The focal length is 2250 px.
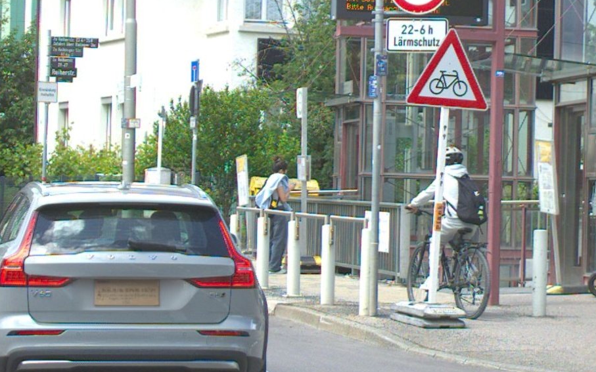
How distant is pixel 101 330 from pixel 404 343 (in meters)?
7.05

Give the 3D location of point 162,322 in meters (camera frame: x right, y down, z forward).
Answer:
(-0.79, 0.80, 13.23)

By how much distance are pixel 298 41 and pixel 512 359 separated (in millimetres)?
28721

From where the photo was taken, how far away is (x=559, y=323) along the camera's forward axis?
2166 centimetres

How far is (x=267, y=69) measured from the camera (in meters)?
54.5

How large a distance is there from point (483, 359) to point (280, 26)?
36.3 m

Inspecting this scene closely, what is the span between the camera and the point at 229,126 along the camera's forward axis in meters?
44.5

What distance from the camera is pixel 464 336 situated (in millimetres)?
20263

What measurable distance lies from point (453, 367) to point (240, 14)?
37989 millimetres

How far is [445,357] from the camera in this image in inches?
750

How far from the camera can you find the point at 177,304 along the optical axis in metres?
13.2

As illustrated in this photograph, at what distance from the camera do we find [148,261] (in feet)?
43.4

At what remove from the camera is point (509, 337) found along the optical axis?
66.0 ft

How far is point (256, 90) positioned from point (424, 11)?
23263 millimetres

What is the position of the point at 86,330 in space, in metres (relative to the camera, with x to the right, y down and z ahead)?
(-1.24, 0.84, 13.18)

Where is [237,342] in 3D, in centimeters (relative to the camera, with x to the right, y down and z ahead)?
(-36, 92, 1325)

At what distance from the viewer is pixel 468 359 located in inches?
738
